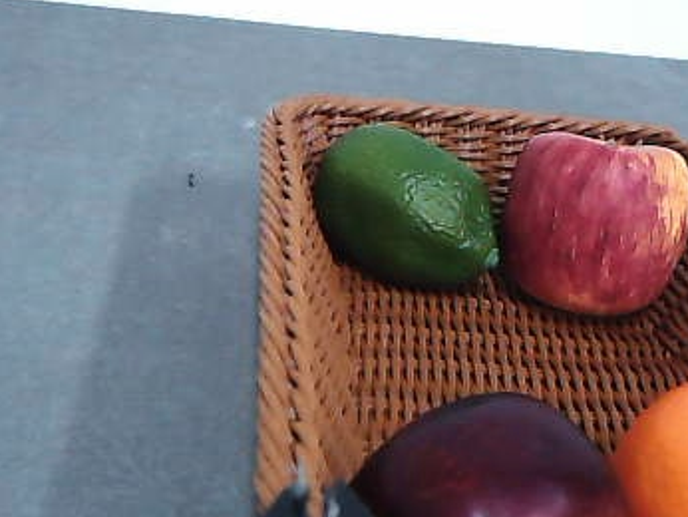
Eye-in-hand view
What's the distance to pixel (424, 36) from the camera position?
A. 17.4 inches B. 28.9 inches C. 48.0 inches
B
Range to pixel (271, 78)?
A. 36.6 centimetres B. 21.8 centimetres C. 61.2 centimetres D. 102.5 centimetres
C
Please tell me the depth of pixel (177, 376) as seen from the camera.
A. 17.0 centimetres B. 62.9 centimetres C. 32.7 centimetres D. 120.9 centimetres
C
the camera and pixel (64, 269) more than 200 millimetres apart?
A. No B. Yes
B
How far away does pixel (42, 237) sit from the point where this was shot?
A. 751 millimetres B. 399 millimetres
B
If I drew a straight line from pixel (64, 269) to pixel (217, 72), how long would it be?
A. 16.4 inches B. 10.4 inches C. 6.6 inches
B
